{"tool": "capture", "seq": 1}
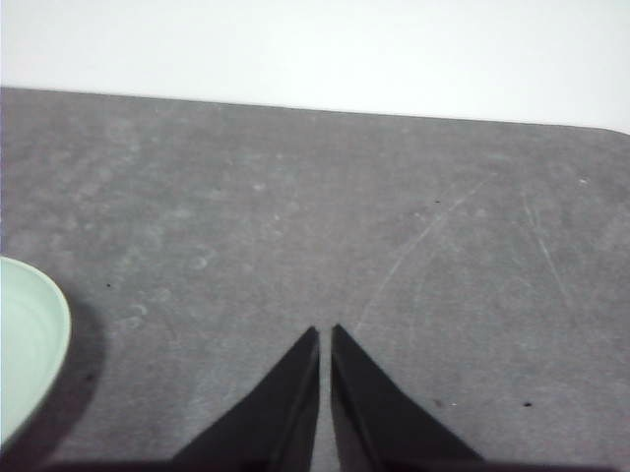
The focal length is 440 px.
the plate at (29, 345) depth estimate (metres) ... 0.266
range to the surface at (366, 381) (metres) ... 0.089
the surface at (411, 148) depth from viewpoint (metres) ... 0.586
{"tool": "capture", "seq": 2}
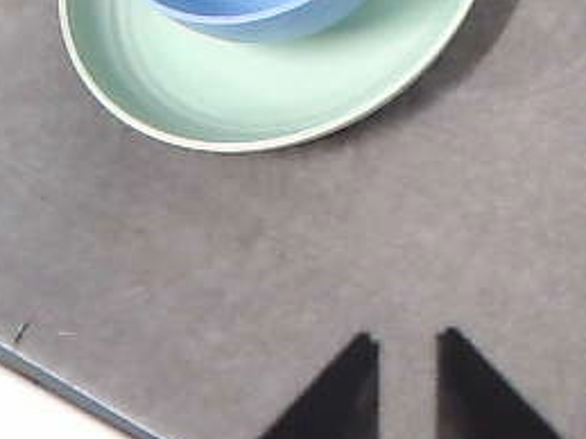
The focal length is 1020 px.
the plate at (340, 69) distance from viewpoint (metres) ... 0.419
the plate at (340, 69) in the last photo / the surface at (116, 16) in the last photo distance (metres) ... 0.125
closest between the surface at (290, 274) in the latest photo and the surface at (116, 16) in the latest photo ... surface at (290, 274) in the latest photo
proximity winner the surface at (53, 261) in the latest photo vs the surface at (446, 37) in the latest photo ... surface at (446, 37) in the latest photo
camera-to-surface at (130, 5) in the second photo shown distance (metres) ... 0.482
